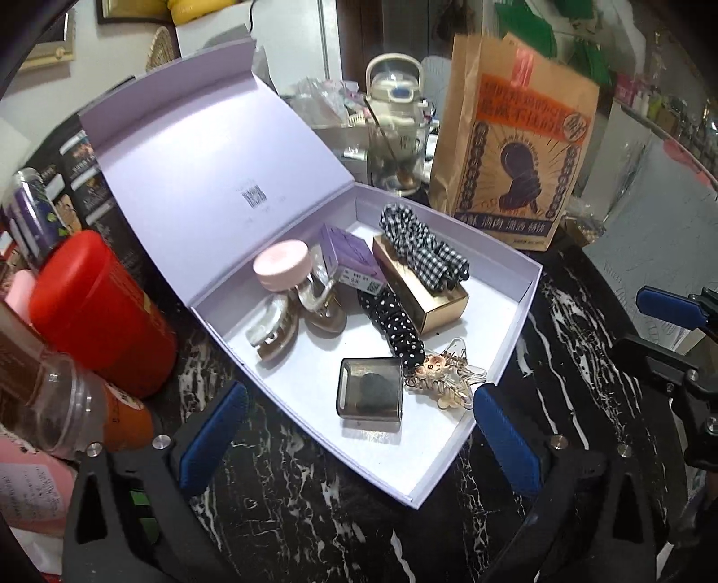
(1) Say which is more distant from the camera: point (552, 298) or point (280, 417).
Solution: Point (552, 298).
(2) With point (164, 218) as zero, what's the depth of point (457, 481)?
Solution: Roughly -2.7 cm.
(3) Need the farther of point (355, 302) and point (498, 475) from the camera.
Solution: Point (355, 302).
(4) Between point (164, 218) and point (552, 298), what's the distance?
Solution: Roughly 40.6 cm.
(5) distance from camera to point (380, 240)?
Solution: Roughly 25.7 cm.
